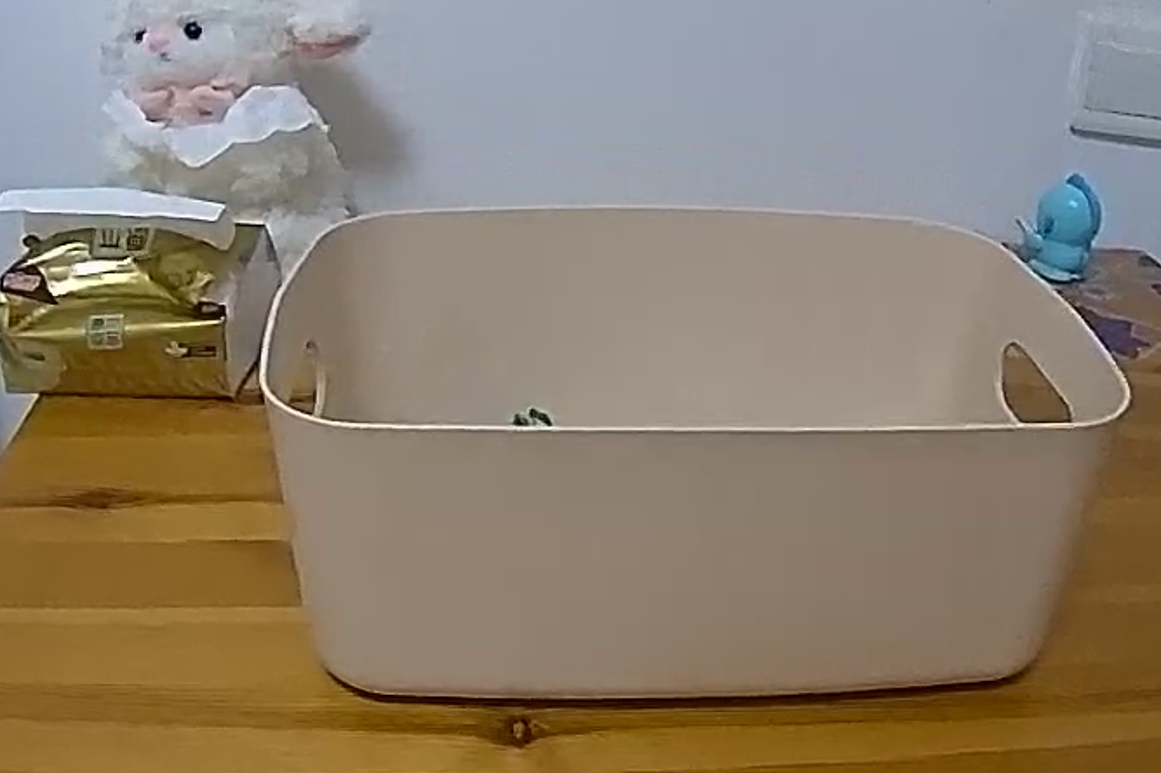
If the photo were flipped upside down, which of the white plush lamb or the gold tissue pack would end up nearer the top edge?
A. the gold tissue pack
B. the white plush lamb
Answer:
A.
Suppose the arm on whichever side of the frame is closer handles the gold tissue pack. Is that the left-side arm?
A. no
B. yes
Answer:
B.
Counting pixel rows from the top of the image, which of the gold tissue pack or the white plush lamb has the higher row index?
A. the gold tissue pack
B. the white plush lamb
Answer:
A.
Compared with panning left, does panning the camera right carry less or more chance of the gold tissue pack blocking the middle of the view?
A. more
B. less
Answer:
B.
